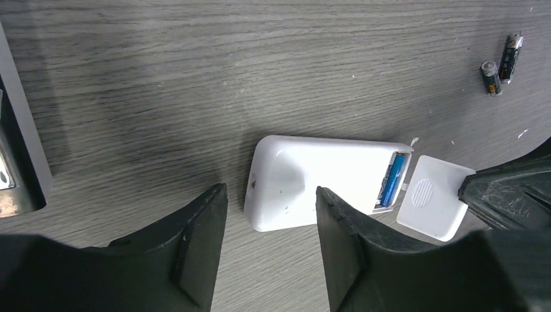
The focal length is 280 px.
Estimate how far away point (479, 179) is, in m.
0.168
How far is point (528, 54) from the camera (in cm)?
28.5
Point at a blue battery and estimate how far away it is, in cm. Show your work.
Position in the image: (395, 173)
Opposite edges: (384, 206), (401, 154)
Size in the image = √((401 - 384)² + (206 - 154)²) = 55 px
Real size ≈ 4.2 cm
Depth = focal length × real size / size in the image = 280 × 4.2 / 55 = 21.4 cm
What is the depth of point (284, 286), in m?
0.212
